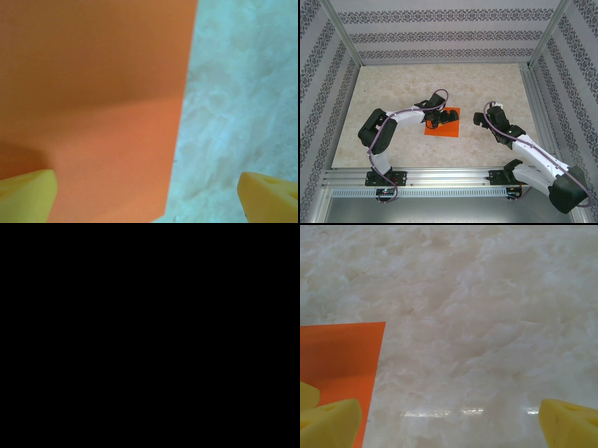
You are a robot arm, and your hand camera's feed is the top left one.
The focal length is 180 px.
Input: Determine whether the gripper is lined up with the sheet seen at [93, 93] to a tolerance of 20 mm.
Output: no
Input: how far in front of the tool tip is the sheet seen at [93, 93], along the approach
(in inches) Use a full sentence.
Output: The remaining forward travel before the fingers are even with the sheet seen at [93, 93] is 1.0 in.
